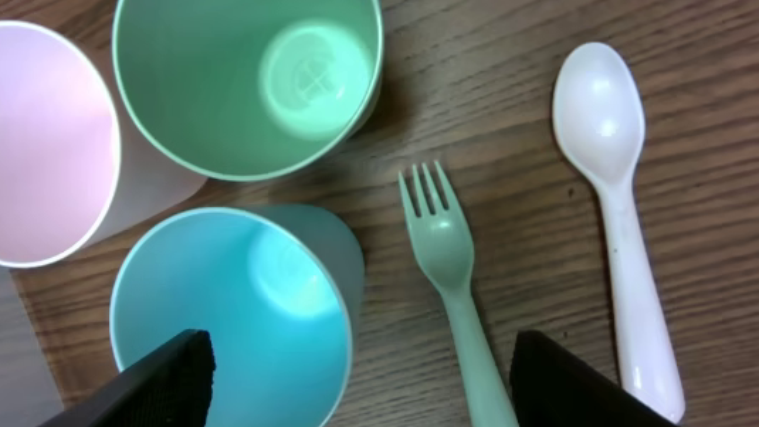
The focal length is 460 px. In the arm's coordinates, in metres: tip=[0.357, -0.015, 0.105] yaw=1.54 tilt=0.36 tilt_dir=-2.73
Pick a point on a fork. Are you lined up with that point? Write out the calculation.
Fork: at (439, 230)
Where the gripper would land: (395, 238)
Error right in the image ≈ 0.019 m
Error up in the image ≈ 0.005 m
Image right, in the arm's axes = (cos(yaw), sin(yaw)) = (cos(1.54), sin(1.54)) = (0.031, 1.000)
Image up, in the arm's axes = (-sin(yaw), cos(yaw)) = (-1.000, 0.031)
Move = error right × image right + error up × image up = 0.019 × (0.031, 1.000) + 0.005 × (-1.000, 0.031) = (-0.004, 0.019) m
New position = tip + move = (0.357, -0.015) + (-0.004, 0.019) = (0.353, 0.004) m
Distance to move = √((-0.004)² + 0.019²) = 0.019 m
Lined up (within 0.02 m)? 0.019 < 0.02, so yes
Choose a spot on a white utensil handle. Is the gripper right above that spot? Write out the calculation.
White utensil handle: at (650, 379)
Where the gripper would land: (395, 238)
Error right in the image ≈ 0.107 m
Error up in the image ≈ -0.054 m
Image right, in the arm's axes = (cos(yaw), sin(yaw)) = (cos(1.54), sin(1.54)) = (0.031, 1.000)
Image up, in the arm's axes = (-sin(yaw), cos(yaw)) = (-1.000, 0.031)
Move = error right × image right + error up × image up = 0.107 × (0.031, 1.000) + (-0.054) × (-1.000, 0.031) = (0.057, 0.105) m
New position = tip + move = (0.357, -0.015) + (0.057, 0.105) = (0.414, 0.090) m
Distance to move = √(0.057² + 0.105²) = 0.119 m
Lined up (within 0.02 m)? 0.119 ≥ 0.02, so no
